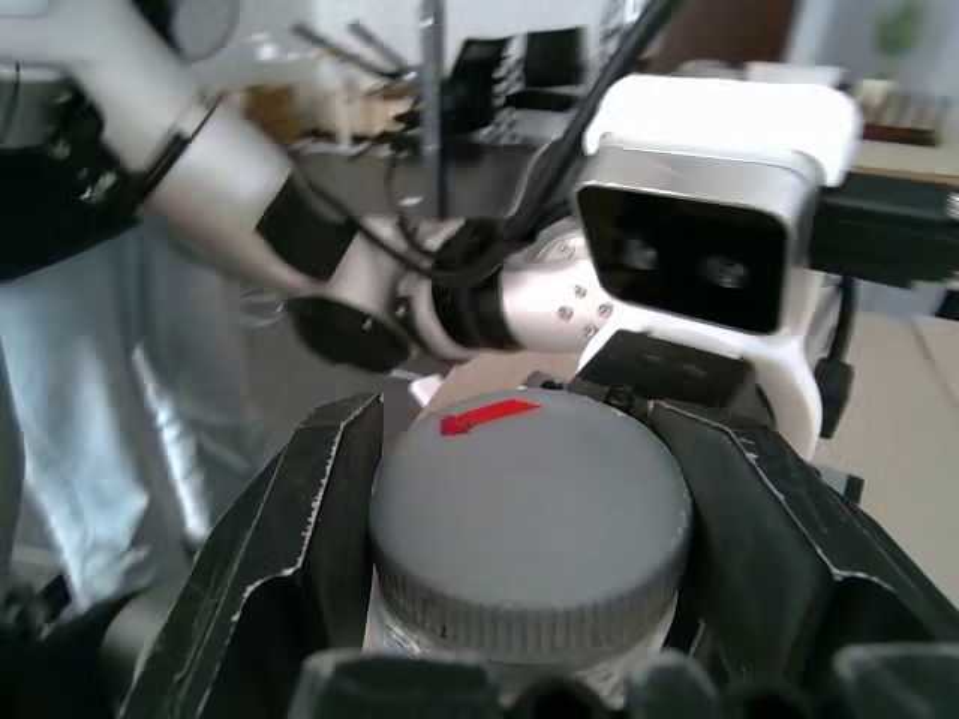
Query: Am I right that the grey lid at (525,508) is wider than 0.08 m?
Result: No
